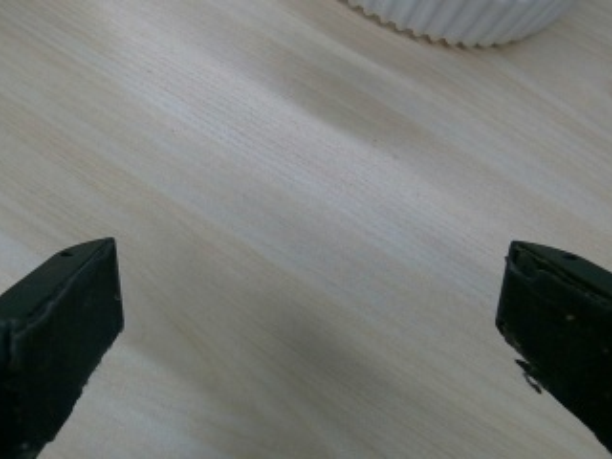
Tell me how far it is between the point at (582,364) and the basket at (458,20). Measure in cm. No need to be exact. ~14 centimetres
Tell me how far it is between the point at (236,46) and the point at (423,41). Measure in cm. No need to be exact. ~8 centimetres
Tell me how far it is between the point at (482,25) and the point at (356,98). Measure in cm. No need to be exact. ~6 centimetres
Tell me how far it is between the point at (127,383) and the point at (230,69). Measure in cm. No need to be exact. ~13 centimetres
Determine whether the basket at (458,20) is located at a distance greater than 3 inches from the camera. yes
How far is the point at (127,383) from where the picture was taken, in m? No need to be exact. 0.14 metres.
